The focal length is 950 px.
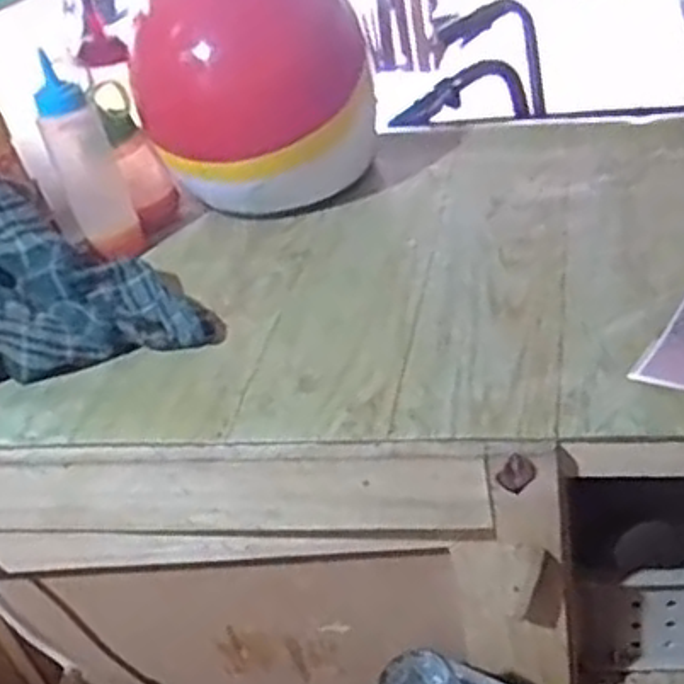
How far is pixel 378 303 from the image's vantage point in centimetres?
86.7

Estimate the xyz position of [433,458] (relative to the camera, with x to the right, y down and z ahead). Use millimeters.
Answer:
(67, 85, 693)

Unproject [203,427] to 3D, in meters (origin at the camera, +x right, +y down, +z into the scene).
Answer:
(-0.105, 0.068, 0.761)

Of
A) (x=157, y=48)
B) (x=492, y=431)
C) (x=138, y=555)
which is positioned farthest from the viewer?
(x=157, y=48)

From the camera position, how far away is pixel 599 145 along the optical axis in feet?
3.419

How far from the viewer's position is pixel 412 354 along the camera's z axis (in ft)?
2.602

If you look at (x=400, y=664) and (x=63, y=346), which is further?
(x=63, y=346)

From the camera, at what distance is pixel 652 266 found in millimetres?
835

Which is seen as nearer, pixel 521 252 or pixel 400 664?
pixel 400 664

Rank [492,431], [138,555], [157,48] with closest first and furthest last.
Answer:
1. [492,431]
2. [138,555]
3. [157,48]

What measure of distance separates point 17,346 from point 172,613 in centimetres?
27.1

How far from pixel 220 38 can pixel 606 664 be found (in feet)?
2.335

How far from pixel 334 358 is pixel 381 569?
0.611 feet

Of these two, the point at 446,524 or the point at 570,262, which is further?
the point at 570,262

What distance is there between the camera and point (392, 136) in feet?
3.771

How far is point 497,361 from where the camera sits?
0.759 m

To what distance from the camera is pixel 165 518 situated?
787 millimetres

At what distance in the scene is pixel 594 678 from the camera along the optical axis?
0.872 m

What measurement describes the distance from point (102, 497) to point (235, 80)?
43.0 cm

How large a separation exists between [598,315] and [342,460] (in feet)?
0.846

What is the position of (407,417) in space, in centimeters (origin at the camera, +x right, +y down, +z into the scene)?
(5.0, 5.7, 71.9)

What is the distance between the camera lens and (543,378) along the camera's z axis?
73.1cm

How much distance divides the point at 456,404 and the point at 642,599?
0.919ft
